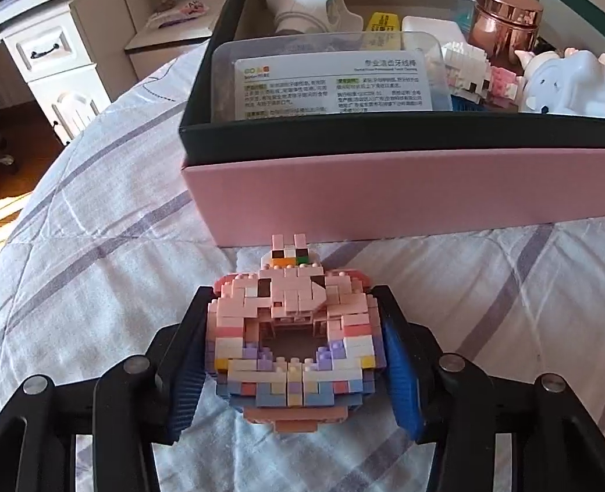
Operator: How far is the striped bedspread at 94,273 from the pink brick-built toy at 292,332? Give it in centimeters.
Robot: Roughly 8.8cm.
Operator: Camera distance of the striped bedspread at 94,273? Give it in centimeters.
Robot: Roughly 13.2cm.
Operator: What distance separates the storage box at 443,192 from the camera? Give it in centimeters.
Robot: Roughly 11.4cm.
Operator: For this image, determine the depth of the pink brick-built toy at 292,332. Give it in centimeters.
Robot: Roughly 10.8cm.
Operator: Now find how far the storage box at 443,192 is from the spot at pixel 193,78. Give it in centimeters.
Robot: Roughly 17.4cm.
Operator: Could you figure out which of the spot at pixel 44,195 and the spot at pixel 372,491 is farther away?
Robot: The spot at pixel 44,195.
Operator: Work out how much farther the spot at pixel 193,78 lies from the camera than the spot at pixel 152,406 does. Give it in centimeters.
Robot: Roughly 13.6cm.
Operator: Pick the farther one: the spot at pixel 394,109 or the spot at pixel 375,365.
Robot: The spot at pixel 394,109.
